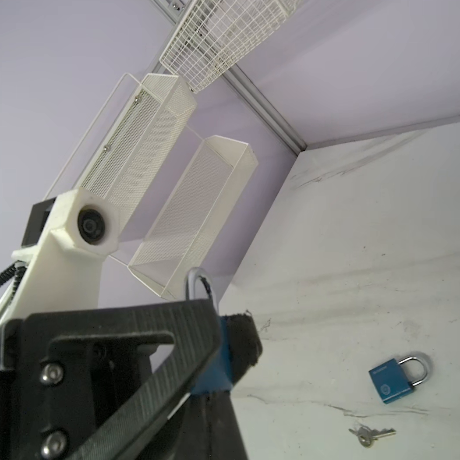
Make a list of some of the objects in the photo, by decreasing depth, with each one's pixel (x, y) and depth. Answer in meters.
1. white wire basket: [183, 233], 0.671 m
2. white wire basket: [127, 143], 0.607 m
3. silver key: [366, 436], 0.347 m

